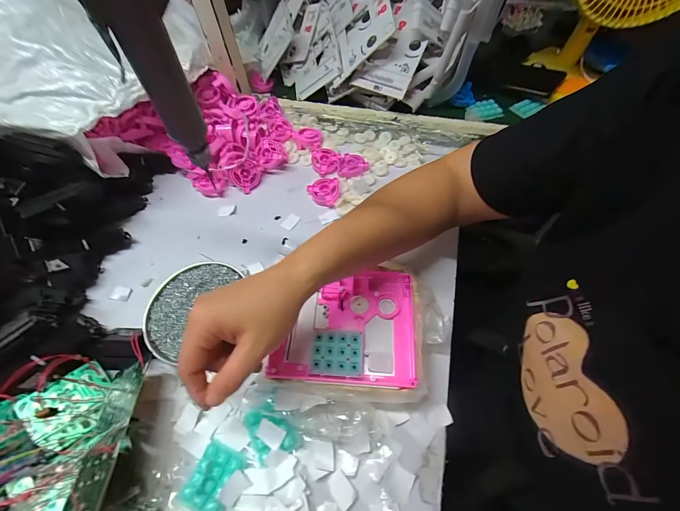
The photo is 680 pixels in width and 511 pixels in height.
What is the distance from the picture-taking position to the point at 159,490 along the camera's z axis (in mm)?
303

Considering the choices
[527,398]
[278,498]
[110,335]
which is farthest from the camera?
[110,335]

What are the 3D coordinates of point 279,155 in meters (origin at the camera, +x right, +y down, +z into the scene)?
(-0.106, -0.175, 0.509)

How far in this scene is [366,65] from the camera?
54.4cm

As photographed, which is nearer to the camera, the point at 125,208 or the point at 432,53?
the point at 125,208

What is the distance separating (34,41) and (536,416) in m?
0.75

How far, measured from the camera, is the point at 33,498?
271mm

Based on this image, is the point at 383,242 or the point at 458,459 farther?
the point at 458,459

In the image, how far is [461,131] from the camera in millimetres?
538

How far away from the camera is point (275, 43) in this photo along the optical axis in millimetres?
654

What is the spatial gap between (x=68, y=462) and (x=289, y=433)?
0.22m

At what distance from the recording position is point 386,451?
311mm

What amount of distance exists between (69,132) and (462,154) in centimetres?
50.5

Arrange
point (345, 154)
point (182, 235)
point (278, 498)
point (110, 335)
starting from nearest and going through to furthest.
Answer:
point (278, 498) < point (110, 335) < point (182, 235) < point (345, 154)

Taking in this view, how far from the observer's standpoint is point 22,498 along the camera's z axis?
0.27 metres

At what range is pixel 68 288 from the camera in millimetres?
397

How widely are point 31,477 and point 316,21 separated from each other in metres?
0.80

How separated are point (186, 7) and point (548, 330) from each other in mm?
772

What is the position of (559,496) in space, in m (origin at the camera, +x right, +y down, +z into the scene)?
(0.182, 0.200, 0.242)

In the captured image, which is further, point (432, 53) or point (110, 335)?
point (432, 53)

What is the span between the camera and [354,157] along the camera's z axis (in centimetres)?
51.7

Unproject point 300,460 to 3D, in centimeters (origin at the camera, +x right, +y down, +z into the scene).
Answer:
(-4.2, 21.5, 30.7)

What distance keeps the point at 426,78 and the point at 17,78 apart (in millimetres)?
636
